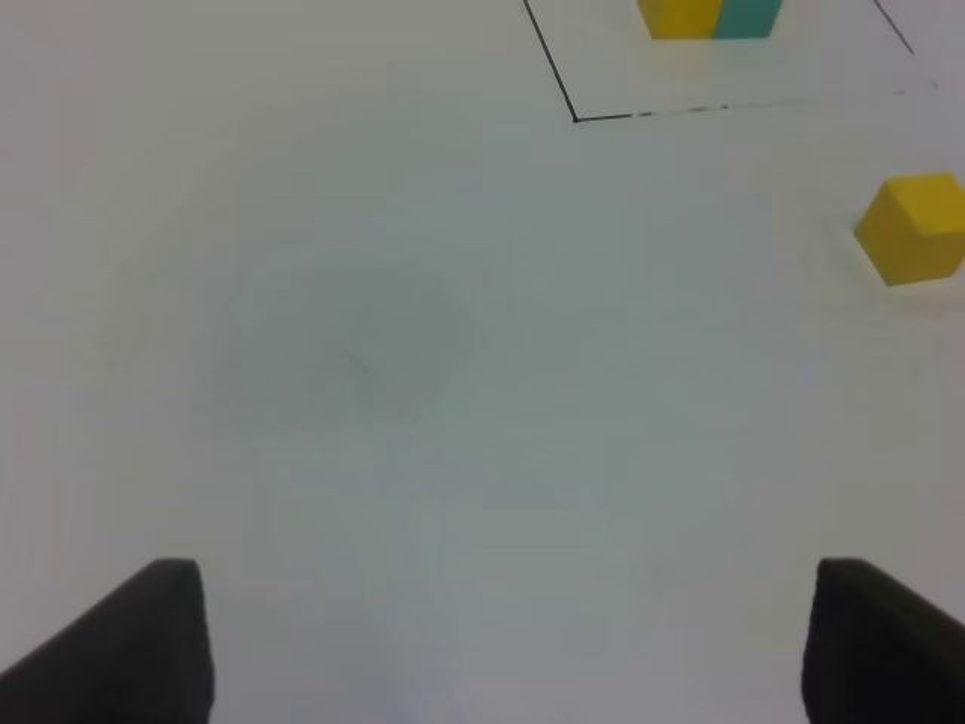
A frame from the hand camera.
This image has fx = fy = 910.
To be level with the yellow cube @ (x=917, y=228), the gripper must still advance 13 inches.
From the hand's current position, the yellow cube @ (x=917, y=228) is to the right.
